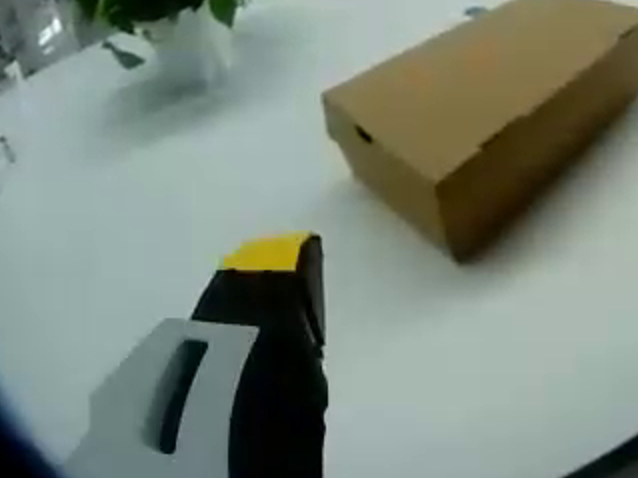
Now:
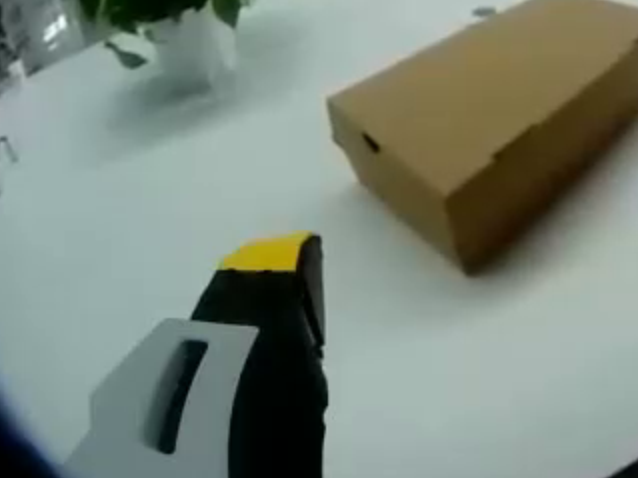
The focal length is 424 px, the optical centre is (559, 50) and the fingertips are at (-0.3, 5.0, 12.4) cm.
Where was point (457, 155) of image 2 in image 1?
[447, 144]
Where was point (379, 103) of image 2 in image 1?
[371, 97]
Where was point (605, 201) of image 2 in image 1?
[593, 193]
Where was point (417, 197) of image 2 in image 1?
[408, 186]
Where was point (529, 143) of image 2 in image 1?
[516, 133]
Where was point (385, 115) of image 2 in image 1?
[377, 108]
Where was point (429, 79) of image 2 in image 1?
[420, 73]
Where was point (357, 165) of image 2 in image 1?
[350, 157]
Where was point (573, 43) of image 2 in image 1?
[559, 39]
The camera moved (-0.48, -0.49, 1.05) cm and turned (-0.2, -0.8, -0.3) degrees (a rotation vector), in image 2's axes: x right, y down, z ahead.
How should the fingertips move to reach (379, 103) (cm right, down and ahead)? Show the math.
In image 1: (371, 97)
Lens distortion: too large to triangulate
Estimated depth ≈ 29.6 cm
Right of the camera ≈ -13.5 cm
Down from the camera ≈ 3.9 cm
From the fingertips = (right, down, depth) - fingertips = (-13.5, 3.9, 29.6) - (-0.3, 5.0, 12.4) = (-13.2, -1.1, 17.2) cm
Between the fingers? no
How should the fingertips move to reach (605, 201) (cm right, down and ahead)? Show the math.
In image 1: (593, 193)
Lens distortion: too large to triangulate
Estimated depth ≈ 32.8 cm
Right of the camera ≈ 3.7 cm
Down from the camera ≈ 12.2 cm
From the fingertips = (right, down, depth) - fingertips = (3.7, 12.2, 32.8) - (-0.3, 5.0, 12.4) = (4.0, 7.2, 20.4) cm
Between the fingers? no
